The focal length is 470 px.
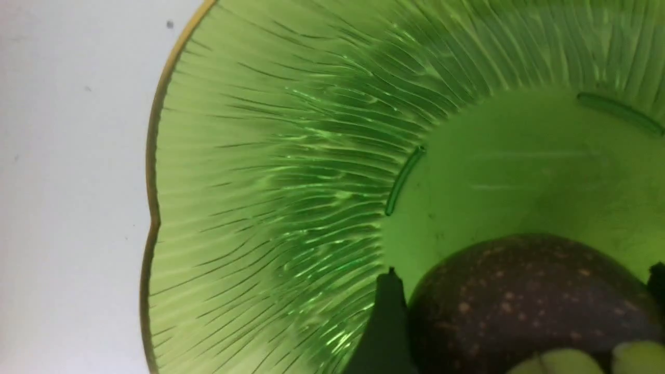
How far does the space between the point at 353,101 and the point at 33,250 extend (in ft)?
0.546

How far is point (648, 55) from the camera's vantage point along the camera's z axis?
0.460 ft

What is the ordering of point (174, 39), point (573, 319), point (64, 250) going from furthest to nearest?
point (64, 250) → point (174, 39) → point (573, 319)

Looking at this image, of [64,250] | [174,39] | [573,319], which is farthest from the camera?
[64,250]

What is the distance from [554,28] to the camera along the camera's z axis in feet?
0.466

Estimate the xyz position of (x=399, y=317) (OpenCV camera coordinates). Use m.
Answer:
(0.011, 0.024, 0.092)

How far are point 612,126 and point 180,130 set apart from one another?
135 mm

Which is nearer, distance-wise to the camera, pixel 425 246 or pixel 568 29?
pixel 568 29

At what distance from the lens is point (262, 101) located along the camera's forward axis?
0.157 meters

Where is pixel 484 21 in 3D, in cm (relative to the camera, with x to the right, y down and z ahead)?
(4.3, -5.3, 14.3)

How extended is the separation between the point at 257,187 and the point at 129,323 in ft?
0.303

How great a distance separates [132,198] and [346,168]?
97 mm

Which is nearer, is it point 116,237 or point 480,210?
point 480,210

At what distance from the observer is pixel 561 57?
5.78 inches

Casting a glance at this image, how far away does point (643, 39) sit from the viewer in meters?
0.138

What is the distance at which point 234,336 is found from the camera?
16.5 centimetres

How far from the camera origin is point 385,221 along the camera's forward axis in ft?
0.552

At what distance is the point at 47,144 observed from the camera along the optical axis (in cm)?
21.2

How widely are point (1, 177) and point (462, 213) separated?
0.209m

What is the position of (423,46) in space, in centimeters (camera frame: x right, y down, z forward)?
(2.6, -4.8, 15.1)

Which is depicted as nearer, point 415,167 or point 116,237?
point 415,167

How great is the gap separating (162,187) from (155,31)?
3.16 inches

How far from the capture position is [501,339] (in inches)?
3.65
